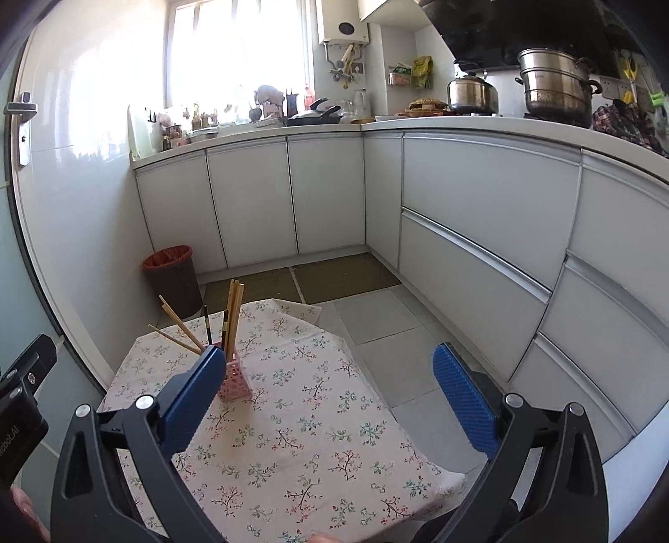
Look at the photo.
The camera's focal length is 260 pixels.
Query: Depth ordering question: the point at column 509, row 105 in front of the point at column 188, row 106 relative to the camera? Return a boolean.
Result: True
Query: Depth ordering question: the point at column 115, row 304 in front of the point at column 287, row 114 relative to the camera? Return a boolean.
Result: True
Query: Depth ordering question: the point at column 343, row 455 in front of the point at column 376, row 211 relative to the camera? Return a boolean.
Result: True
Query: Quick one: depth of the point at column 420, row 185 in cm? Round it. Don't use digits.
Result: Eighty-eight centimetres
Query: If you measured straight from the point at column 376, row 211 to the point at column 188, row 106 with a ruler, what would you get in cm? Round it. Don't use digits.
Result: One hundred fifty centimetres
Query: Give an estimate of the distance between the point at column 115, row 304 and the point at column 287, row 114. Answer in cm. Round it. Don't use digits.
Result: One hundred fifty-three centimetres
